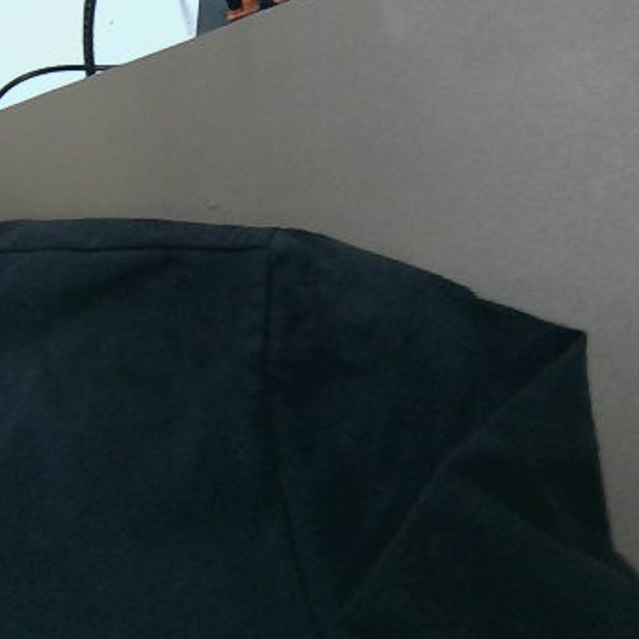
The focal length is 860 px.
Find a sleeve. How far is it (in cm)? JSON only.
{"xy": [459, 561], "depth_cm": 22.9}
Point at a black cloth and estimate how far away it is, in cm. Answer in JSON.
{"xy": [108, 459], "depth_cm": 28.6}
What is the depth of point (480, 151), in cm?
28.6
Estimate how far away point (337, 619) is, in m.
0.24
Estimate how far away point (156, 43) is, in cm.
49.6
